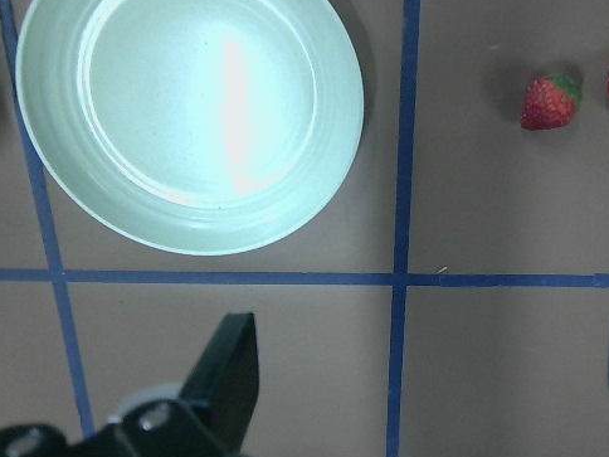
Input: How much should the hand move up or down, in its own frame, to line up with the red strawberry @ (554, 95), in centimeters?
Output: 5.0 cm up
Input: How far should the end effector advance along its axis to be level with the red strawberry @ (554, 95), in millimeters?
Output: 198 mm
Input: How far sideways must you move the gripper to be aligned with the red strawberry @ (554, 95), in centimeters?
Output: 7.9 cm to the right
